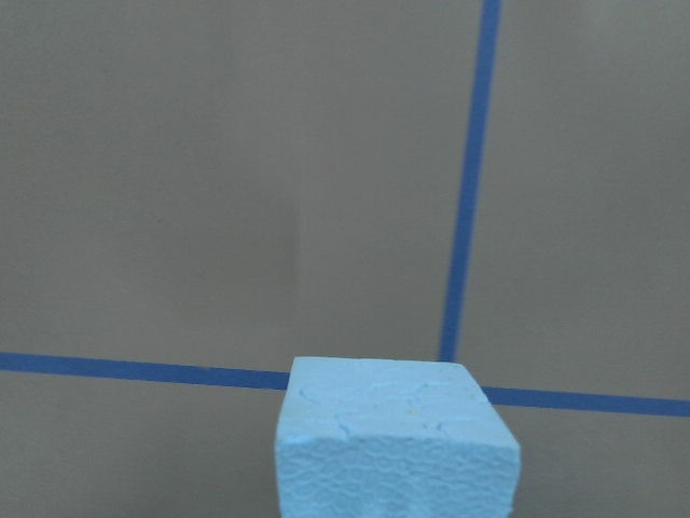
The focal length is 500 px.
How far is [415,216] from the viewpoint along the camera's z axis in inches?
10.57

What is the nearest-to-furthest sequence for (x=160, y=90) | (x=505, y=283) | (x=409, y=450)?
1. (x=409, y=450)
2. (x=160, y=90)
3. (x=505, y=283)

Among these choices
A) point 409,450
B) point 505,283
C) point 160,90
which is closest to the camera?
point 409,450

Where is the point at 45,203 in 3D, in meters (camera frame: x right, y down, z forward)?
(-0.153, -0.029, 0.255)

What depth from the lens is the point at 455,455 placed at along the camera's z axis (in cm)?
11.5

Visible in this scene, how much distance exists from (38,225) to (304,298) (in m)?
0.141

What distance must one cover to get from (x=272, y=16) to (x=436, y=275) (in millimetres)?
159

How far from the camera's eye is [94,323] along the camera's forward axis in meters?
0.262

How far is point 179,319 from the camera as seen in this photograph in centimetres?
26.4

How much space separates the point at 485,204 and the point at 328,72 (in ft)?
0.356

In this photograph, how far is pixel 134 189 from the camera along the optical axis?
0.844 feet

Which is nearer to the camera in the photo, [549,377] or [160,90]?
[160,90]

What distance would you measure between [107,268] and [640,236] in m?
0.289

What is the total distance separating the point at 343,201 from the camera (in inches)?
10.44

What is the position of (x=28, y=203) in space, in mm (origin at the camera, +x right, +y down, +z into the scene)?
(-161, -29, 254)

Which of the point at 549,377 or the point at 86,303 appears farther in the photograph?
the point at 549,377

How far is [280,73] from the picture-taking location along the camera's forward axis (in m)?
0.257

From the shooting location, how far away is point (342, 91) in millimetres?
260

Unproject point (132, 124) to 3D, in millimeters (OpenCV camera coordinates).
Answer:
(-108, -69, 254)

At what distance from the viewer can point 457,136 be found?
0.875 feet

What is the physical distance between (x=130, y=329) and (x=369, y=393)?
0.174 metres

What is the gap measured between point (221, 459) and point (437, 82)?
232 mm
